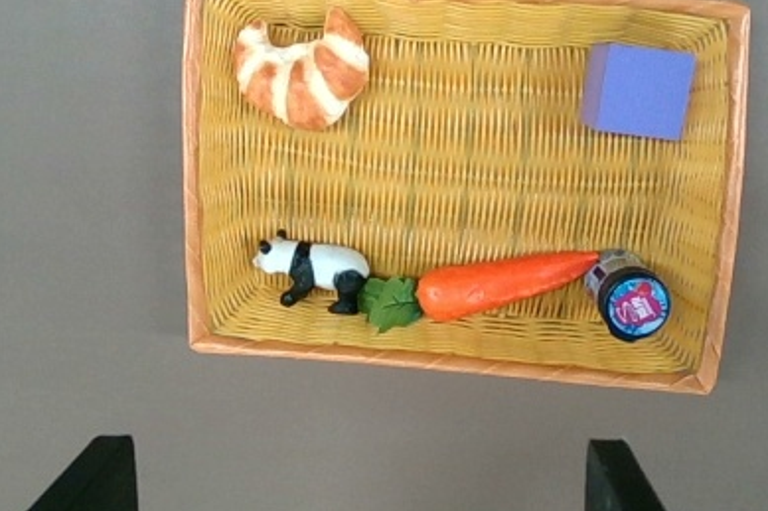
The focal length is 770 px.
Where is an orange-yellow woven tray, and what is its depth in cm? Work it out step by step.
Location: (466, 158)
Edges: (184, 153), (739, 198)
Size in the image = sqrt((739 - 184)^2 + (198 - 153)^2) = 557 px
Physical size: about 39.8 cm
Depth = focal length * physical size / size in the image = 770 * 39.8 / 557 = 55.0 cm
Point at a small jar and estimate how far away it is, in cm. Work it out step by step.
Location: (632, 300)
Edges: (603, 319), (650, 271)
Size in the image = sqrt((650 - 603)^2 + (319 - 271)^2) = 67 px
Physical size: about 4.7 cm
Depth = focal length * physical size / size in the image = 770 * 4.7 / 67 = 54.0 cm
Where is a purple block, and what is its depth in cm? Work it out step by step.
Location: (636, 87)
Edges: (584, 83), (688, 98)
Size in the image = sqrt((688 - 584)^2 + (98 - 83)^2) = 105 px
Physical size: about 7.3 cm
Depth = focal length * physical size / size in the image = 770 * 7.3 / 105 = 53.5 cm
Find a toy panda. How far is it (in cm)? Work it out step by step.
Location: (316, 265)
Edges: (253, 260), (360, 287)
Size in the image = sqrt((360 - 253)^2 + (287 - 260)^2) = 110 px
Physical size: about 8.7 cm
Depth = focal length * physical size / size in the image = 770 * 8.7 / 110 = 60.9 cm
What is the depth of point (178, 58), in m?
0.606
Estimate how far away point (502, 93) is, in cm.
59.6
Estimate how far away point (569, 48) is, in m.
0.587
